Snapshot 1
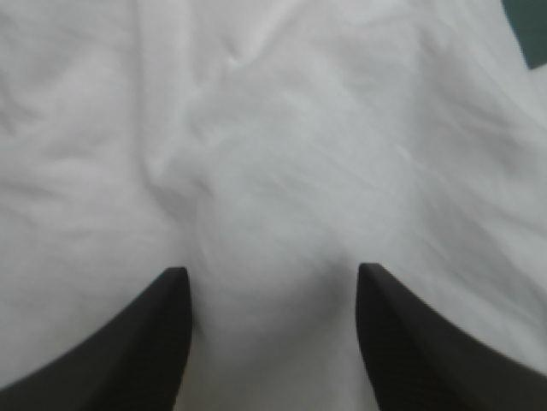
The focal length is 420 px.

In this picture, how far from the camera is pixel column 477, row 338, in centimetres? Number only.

14.6

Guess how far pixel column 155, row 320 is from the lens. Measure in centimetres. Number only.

8.9

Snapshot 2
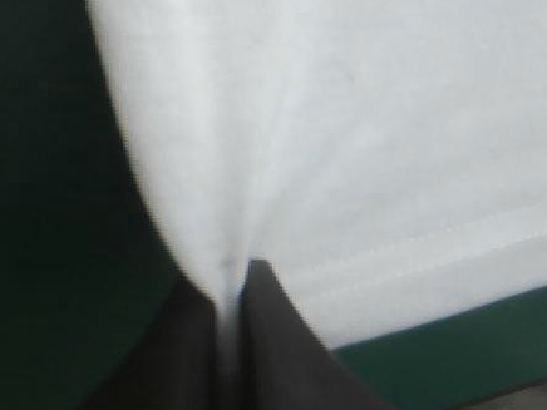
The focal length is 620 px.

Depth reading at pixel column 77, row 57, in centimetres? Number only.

14.0

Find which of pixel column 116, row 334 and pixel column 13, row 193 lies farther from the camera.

pixel column 116, row 334

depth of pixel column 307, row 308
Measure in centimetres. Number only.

18.7

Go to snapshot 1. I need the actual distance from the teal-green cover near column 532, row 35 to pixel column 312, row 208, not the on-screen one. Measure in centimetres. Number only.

9.4

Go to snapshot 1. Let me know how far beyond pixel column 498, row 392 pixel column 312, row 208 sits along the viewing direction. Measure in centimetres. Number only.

7.3

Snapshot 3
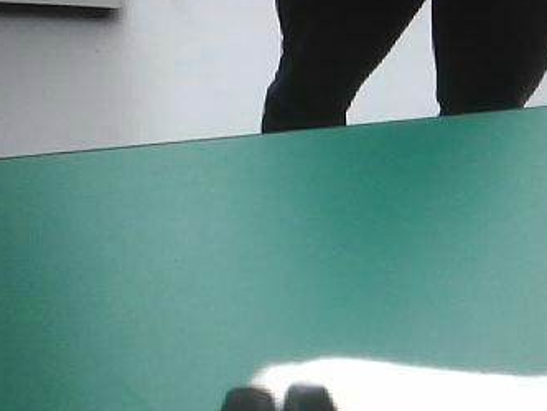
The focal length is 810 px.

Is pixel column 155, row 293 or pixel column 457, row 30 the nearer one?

pixel column 155, row 293

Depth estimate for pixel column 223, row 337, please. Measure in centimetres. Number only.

58.6

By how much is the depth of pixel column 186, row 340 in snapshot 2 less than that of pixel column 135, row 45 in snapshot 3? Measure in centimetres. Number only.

192.2

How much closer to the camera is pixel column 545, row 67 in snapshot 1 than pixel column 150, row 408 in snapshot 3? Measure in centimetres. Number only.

39.9

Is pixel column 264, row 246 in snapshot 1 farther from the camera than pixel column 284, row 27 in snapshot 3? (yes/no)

No

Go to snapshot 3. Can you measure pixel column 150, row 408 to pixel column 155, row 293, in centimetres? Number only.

9.4

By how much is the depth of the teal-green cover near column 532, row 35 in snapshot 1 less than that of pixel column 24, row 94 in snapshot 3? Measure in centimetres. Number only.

171.7

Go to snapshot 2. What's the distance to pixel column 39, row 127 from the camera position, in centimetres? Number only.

14.3

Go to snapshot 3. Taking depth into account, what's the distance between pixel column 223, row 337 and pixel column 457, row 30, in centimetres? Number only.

67.5

